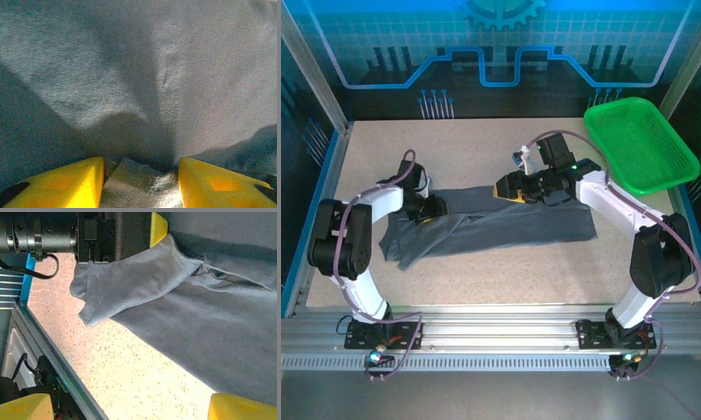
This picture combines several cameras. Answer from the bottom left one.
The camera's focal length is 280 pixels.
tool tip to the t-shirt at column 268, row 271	19.6 cm
